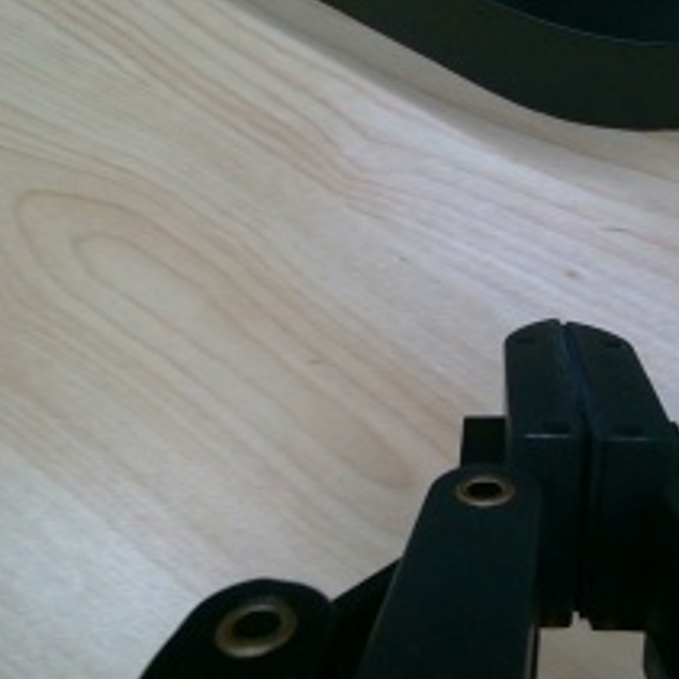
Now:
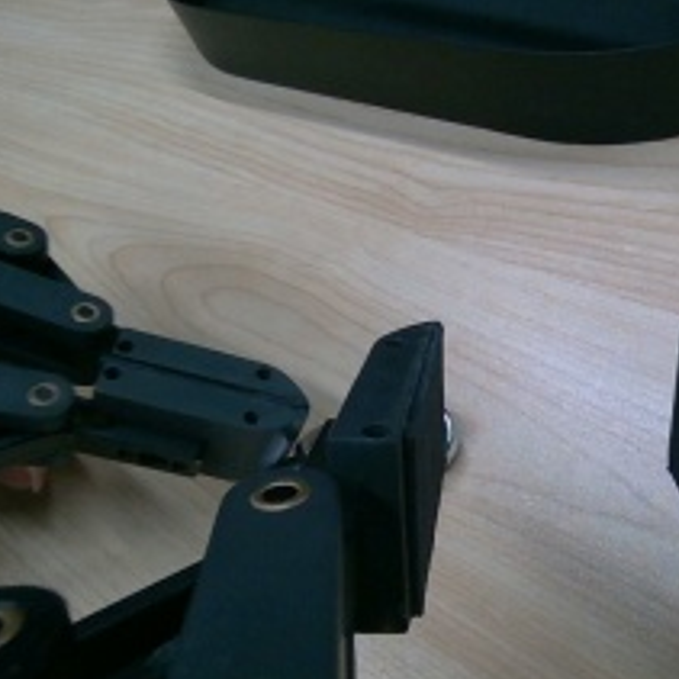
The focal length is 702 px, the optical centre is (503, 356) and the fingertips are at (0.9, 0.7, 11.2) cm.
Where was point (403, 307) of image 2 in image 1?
[332, 308]
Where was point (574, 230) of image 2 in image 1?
[532, 238]
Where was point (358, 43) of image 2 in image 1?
out of view
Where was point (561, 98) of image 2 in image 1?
[538, 67]
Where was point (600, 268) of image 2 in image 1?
[558, 298]
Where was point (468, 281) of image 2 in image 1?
[410, 287]
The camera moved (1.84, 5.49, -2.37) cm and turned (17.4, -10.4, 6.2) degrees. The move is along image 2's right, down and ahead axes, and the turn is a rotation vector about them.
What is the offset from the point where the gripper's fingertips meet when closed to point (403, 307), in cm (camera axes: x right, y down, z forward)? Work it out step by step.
Same point in image 1: (332, 308)
Lens distortion: small
With the camera's turn undone = (332, 308) rotated by (-17.4, 10.4, -6.2) degrees = (468, 535)
Disparity in y = 535 - 307 = 228 px
Pixels from centre = 535 - 356 = 179 px
Depth = (focal length × move down - pixels from centre × move ahead) / disparity = (702 × 5.49 - 179 × (-2.37)) / 228 = (3853.98 - (-424.23)) / 228 = 4278.21 / 228 = 18.8 cm
Right of the camera = (x - centre x) × depth / focal length = (403 - 503) × 18.8 / 702 = -2.7 cm
Down from the camera = (y - centre y) × depth / focal length = (307 - 356) × 18.8 / 702 = -1.3 cm
Offset = (right, down, depth) - fingertips = (-2.7, -1.3, 18.8) - (0.9, 0.7, 11.2) = (-3.6, -2.0, 7.6) cm
Between the fingers? no
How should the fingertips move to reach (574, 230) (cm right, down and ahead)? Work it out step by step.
Same point in image 1: (532, 238)
Lens distortion: small
With the camera's turn undone = (532, 238) rotated by (-17.4, 10.4, -6.2) degrees = (661, 443)
Disparity in y = 443 - 230 = 213 px
Pixels from centre = 443 - 356 = 87 px
Depth = (focal length × move down - pixels from centre × move ahead) / disparity = (702 × 5.49 - 87 × (-2.37)) / 213 = (3853.98 - (-206.19)) / 213 = 4060.17 / 213 = 19.1 cm
Right of the camera = (x - centre x) × depth / focal length = (574 - 503) × 19.1 / 702 = 1.9 cm
Down from the camera = (y - centre y) × depth / focal length = (230 - 356) × 19.1 / 702 = -3.4 cm
Offset = (right, down, depth) - fingertips = (1.9, -3.4, 19.1) - (0.9, 0.7, 11.2) = (1.0, -4.1, 7.9) cm
Between the fingers? no
